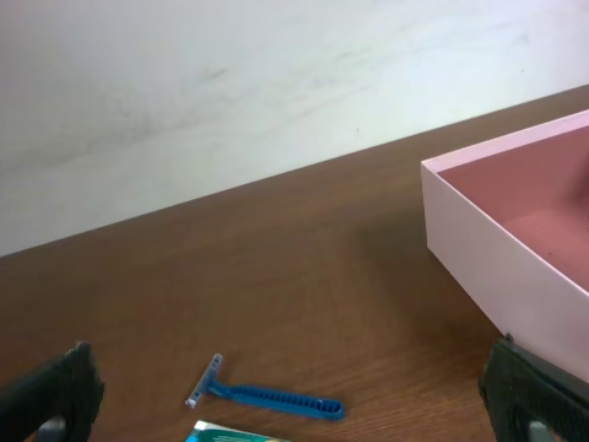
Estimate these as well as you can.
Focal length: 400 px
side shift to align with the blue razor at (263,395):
2.2 centimetres to the left
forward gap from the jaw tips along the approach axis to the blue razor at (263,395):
13.3 centimetres
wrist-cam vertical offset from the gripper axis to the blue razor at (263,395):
16.8 centimetres down
